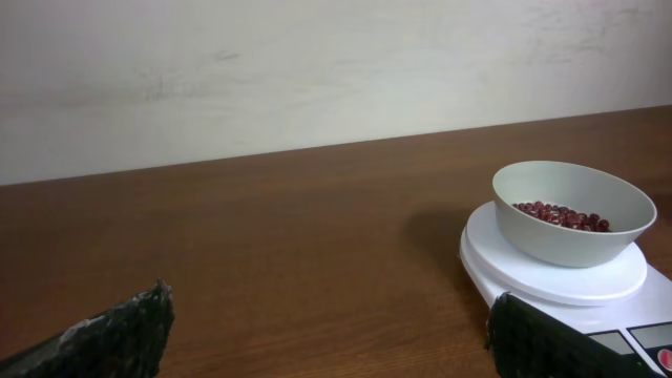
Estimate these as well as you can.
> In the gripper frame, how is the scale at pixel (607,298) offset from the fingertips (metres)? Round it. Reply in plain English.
The hand-frame displacement from the fingertips to the scale at pixel (607,298) is 0.21 metres to the right, 0.12 metres down and 0.12 metres forward.
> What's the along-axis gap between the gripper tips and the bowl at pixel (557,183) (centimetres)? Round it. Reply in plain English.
Only counting the approach direction, the bowl at pixel (557,183) is forward of the fingertip plane by 24 centimetres.
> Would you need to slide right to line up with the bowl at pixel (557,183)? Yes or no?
Yes.
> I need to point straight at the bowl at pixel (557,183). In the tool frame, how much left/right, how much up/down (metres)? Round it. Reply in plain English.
To line the gripper up with the bowl at pixel (557,183) in its own frame, it should move 0.22 metres to the right and 0.07 metres down.
